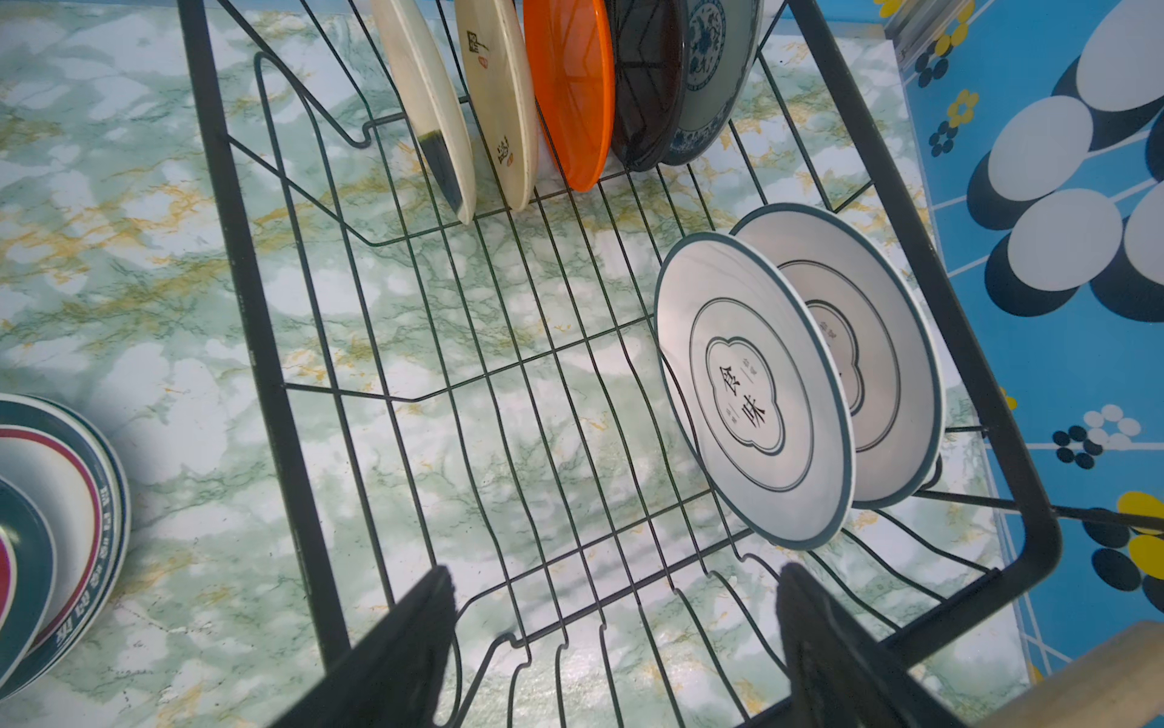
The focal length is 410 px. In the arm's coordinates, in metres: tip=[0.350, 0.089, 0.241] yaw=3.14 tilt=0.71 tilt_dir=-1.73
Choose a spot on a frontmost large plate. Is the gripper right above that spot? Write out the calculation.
Frontmost large plate: pixel (749, 372)
Where the gripper would land: (568, 500)
Gap right in the picture: about 0.096 m
Gap up in the picture: about 0.073 m
Picture right, in the arm's axes = (cos(yaw), sin(yaw)) = (cos(3.14), sin(3.14)) = (-1.000, 0.002)
Picture up, in the arm's axes = (-sin(yaw), cos(yaw)) = (-0.002, -1.000)
Move = gap right * picture right + gap up * picture up = 0.096 * (-1.000, 0.002) + 0.073 * (-0.002, -1.000) = (-0.096, -0.073) m
Target = tip + move = (0.350, 0.089) + (-0.096, -0.073) = (0.254, 0.016) m
Length of the move = sqrt((-0.096)^2 + (-0.073)^2) = 0.121 m
Lined up (within 0.02 m)? 0.121 >= 0.02, so no
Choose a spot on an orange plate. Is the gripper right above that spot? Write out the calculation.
Orange plate: pixel (576, 51)
Where the gripper would land: (568, 500)
Gap right in the picture: about -0.007 m
Gap up in the picture: about 0.264 m
Picture right, in the arm's axes = (cos(yaw), sin(yaw)) = (cos(3.14), sin(3.14)) = (-1.000, 0.002)
Picture up, in the arm's axes = (-sin(yaw), cos(yaw)) = (-0.002, -1.000)
Move = gap right * picture right + gap up * picture up = -0.007 * (-1.000, 0.002) + 0.264 * (-0.002, -1.000) = (0.006, -0.264) m
Target = tip + move = (0.350, 0.089) + (0.006, -0.264) = (0.356, -0.175) m
Length of the move = sqrt(0.006^2 + (-0.264)^2) = 0.264 m
Lined up (within 0.02 m)? 0.264 >= 0.02, so no
